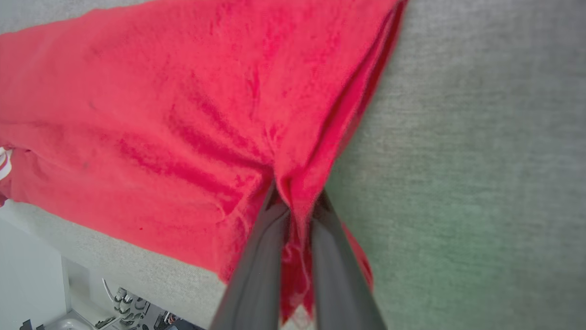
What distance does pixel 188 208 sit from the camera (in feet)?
0.459

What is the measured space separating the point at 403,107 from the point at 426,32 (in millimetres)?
27

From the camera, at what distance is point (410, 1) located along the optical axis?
8.3cm

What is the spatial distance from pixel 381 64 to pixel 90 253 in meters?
0.280

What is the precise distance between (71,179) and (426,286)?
0.251 m

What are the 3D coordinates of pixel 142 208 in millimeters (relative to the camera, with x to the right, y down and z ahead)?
(-99, 29, 156)

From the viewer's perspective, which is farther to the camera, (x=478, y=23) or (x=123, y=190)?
(x=123, y=190)

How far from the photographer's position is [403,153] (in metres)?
0.092

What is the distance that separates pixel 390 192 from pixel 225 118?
82 millimetres

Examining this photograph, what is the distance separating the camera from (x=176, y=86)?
120 mm

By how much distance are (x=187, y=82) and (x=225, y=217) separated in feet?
0.237

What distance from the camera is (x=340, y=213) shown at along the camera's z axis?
107 millimetres

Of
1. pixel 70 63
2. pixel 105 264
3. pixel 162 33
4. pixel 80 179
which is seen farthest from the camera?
pixel 105 264

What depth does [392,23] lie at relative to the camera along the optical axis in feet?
0.270

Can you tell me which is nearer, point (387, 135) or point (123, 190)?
point (387, 135)

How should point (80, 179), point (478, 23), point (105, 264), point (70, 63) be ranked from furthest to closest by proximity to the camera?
point (105, 264) → point (80, 179) → point (70, 63) → point (478, 23)

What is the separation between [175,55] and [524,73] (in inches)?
5.69

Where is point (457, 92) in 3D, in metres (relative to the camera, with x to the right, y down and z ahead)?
(0.058, -0.025, 0.082)

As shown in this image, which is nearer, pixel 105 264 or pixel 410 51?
pixel 410 51

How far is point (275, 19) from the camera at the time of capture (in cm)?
9.5

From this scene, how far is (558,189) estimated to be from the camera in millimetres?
76

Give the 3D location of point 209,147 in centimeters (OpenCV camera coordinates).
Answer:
(-4.2, -0.9, 12.1)

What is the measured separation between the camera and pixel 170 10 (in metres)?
0.111
